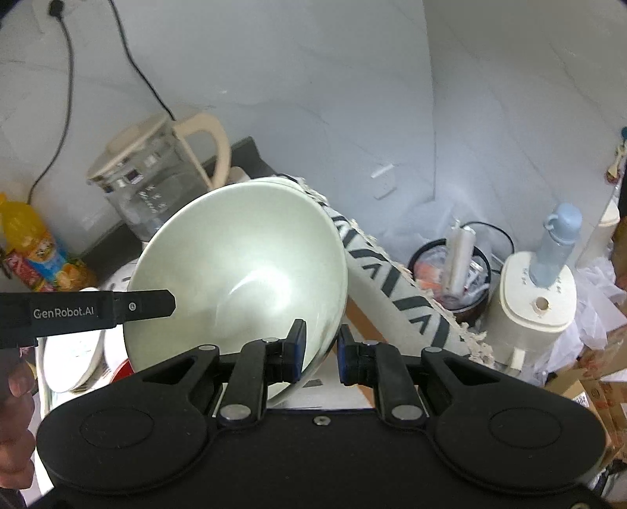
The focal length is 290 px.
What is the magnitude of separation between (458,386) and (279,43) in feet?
2.02

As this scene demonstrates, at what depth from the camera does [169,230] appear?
181mm

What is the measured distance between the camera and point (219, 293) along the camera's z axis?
20.6 cm

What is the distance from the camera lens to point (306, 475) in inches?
1.56

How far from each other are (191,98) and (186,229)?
0.41m

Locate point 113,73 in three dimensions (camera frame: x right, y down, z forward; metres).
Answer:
(-0.358, -0.318, 0.329)

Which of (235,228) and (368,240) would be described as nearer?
(235,228)

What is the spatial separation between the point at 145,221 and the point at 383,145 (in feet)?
2.11

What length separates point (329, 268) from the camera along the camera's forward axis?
0.16 m

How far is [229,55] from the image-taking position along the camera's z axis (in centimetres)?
42.8

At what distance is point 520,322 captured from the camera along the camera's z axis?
49.3 cm

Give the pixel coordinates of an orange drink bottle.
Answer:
(31, 243)

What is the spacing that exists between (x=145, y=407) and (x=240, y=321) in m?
0.15

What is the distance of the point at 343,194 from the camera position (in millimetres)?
801

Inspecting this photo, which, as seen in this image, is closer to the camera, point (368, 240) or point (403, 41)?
point (368, 240)

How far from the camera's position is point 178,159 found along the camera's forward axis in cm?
36.2

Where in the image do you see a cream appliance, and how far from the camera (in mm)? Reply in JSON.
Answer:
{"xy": [537, 298], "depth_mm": 488}

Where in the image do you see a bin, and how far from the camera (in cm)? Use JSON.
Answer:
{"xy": [451, 270], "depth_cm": 69.0}

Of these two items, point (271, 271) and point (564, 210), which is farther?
point (564, 210)

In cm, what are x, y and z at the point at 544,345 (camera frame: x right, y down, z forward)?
(51.7, 20.3, 51.2)
